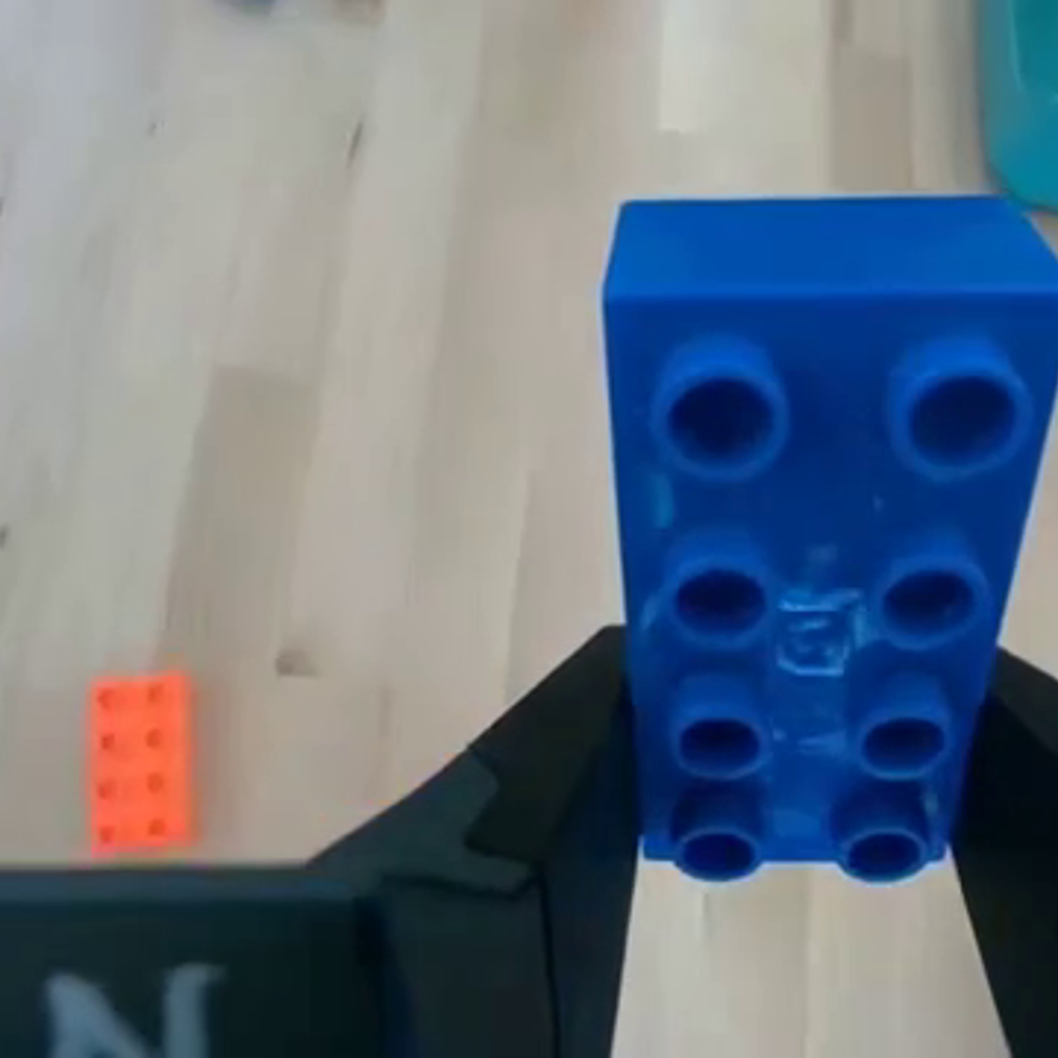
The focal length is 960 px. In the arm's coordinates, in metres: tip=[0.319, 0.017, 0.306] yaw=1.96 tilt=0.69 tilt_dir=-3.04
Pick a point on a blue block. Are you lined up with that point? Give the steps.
Blue block: pixel (839, 327)
Where the gripper would land if lowered vertically: (761, 692)
Error right in the image ≈ -0.011 m, ignoring height (the point only appears right of the landing spot because of the viewpoint)
Error up in the image ≈ 0.018 m
Image right, in the arm's axes = (cos(yaw), sin(yaw)) = (cos(1.96), sin(1.96)) = (-0.379, 0.925)
Image up, in the arm's axes = (-sin(yaw), cos(yaw)) = (-0.925, -0.379)
Move = error right × image right + error up × image up = -0.011 × (-0.379, 0.925) + 0.018 × (-0.925, -0.379) = (-0.012, -0.017) m
New position = tip + move = (0.319, 0.017) + (-0.012, -0.017) = (0.307, 0.000) m
Length of the move = √((-0.012)² + (-0.017)²) = 0.021 m
Lined up (within 0.02 m)? 0.021 ≥ 0.02, so no
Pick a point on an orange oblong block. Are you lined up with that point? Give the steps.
Orange oblong block: pixel (139, 745)
Where the gripper would land if lowered vertically: (761, 692)
Error right in the image ≈ -0.145 m
Error up in the image ≈ 0.013 m, ignoring height (the point only appears below the landing spot because of the viewpoint)
Image right, in the arm's axes = (cos(yaw), sin(yaw)) = (cos(1.96), sin(1.96)) = (-0.379, 0.925)
Image up, in the arm's axes = (-sin(yaw), cos(yaw)) = (-0.925, -0.379)
Move = error right × image right + error up × image up = -0.145 × (-0.379, 0.925) + 0.013 × (-0.925, -0.379) = (0.043, -0.139) m
New position = tip + move = (0.319, 0.017) + (0.043, -0.139) = (0.362, -0.122) m
Length of the move = √(0.043² + (-0.139)²) = 0.145 m
Lined up (within 0.02 m)? 0.145 ≥ 0.02, so no
